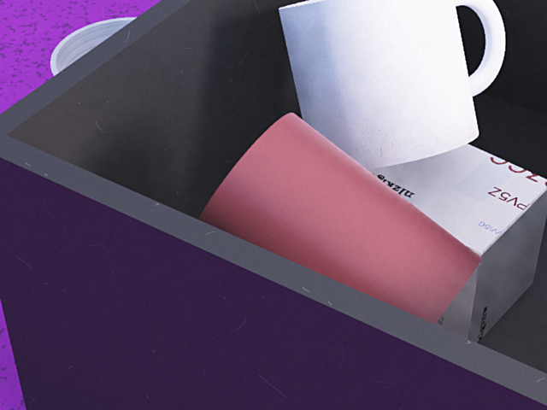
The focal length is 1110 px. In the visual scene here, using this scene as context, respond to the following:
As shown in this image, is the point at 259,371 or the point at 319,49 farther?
the point at 319,49

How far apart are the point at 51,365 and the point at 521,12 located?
0.375m

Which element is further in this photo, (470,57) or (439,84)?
(470,57)

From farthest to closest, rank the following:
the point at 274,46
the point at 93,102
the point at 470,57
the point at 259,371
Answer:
1. the point at 470,57
2. the point at 274,46
3. the point at 93,102
4. the point at 259,371

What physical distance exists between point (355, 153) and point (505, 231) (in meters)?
0.086

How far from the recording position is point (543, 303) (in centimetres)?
59.8

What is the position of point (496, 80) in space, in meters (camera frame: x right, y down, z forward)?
(0.147, -0.082, 0.734)

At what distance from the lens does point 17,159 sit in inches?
16.74

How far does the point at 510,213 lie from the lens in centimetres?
54.4

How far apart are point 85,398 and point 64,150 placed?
114mm

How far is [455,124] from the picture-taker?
51.4cm

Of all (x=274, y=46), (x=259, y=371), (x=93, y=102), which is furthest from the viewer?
(x=274, y=46)

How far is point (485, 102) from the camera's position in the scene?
0.740 metres

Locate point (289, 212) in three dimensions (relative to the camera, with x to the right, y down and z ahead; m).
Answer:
(0.006, 0.003, 0.431)

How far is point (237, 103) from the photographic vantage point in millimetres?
589

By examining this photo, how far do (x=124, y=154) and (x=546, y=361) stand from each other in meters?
0.239

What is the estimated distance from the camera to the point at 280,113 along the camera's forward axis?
63.7 centimetres

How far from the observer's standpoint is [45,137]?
45.9 cm

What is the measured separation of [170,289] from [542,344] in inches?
9.63

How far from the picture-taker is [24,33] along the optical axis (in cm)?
81.3

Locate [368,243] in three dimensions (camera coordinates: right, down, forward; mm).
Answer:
(37, 15, 428)

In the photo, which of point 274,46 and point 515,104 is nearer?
point 274,46

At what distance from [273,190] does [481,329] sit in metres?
0.189
